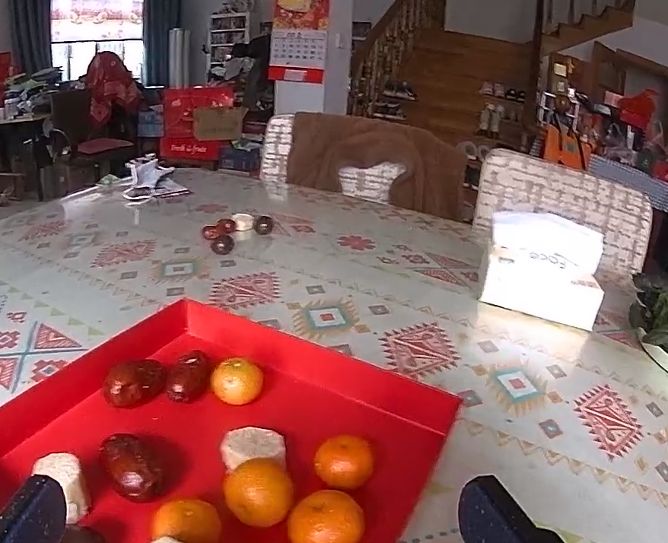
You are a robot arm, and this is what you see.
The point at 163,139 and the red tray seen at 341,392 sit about 286 cm from each other.
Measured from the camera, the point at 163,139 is 280 cm away.
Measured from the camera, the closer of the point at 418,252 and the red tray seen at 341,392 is the red tray seen at 341,392.
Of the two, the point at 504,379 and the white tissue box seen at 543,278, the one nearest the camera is the point at 504,379.
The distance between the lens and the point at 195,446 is 27 cm.
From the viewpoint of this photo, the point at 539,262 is 48 cm away.
